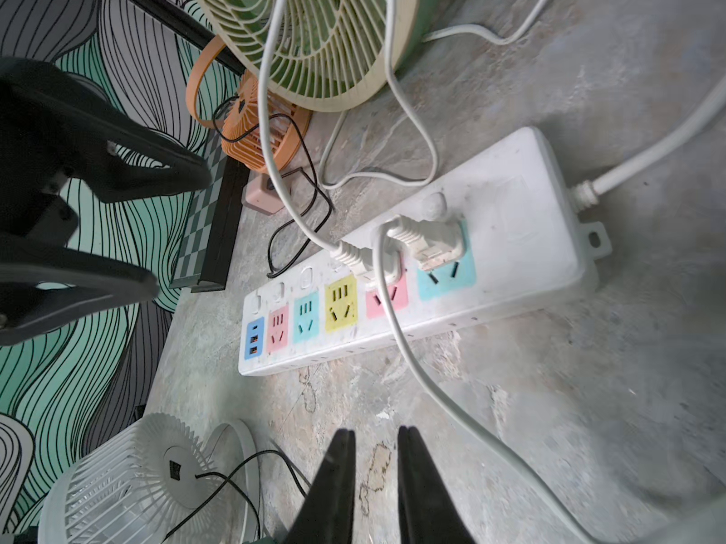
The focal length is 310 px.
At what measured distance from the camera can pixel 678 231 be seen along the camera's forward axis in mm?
128

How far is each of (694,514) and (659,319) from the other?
0.066 m

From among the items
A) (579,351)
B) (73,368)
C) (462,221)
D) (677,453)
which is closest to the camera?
(677,453)

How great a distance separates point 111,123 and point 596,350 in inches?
10.29

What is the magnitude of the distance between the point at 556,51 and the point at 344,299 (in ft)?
0.661

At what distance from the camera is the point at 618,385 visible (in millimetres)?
131

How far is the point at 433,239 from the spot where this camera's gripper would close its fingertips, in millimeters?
94

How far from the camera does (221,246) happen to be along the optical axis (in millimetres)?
484

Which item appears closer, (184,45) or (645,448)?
(645,448)

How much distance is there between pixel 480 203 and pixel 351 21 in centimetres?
16.0

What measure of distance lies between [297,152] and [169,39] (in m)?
0.466

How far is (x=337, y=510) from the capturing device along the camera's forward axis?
67 mm

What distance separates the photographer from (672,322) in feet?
0.404

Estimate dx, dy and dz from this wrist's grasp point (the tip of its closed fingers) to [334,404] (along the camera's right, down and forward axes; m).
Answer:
(-0.026, 0.051, 0.154)

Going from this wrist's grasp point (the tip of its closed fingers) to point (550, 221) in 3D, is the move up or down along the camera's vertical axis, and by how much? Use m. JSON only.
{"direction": "up", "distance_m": 0.071}

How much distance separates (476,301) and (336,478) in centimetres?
10.6

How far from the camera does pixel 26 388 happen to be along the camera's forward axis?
553 mm

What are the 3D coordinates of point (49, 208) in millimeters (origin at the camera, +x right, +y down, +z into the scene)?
(-171, -32, 170)

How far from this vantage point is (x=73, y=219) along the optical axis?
18.4cm

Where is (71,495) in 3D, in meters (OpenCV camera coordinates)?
(-0.220, 0.157, 0.238)

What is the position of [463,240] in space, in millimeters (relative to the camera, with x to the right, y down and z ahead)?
(55, -16, 164)

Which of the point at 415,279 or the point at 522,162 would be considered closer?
the point at 522,162

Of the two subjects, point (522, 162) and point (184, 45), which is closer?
point (522, 162)

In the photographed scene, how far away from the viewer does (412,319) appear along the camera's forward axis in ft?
0.580

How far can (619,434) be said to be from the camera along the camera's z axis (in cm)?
12.7

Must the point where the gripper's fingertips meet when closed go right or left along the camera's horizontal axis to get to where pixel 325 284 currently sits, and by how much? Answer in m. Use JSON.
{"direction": "left", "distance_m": 0.032}

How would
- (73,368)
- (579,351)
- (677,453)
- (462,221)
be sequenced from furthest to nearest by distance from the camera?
(73,368), (462,221), (579,351), (677,453)
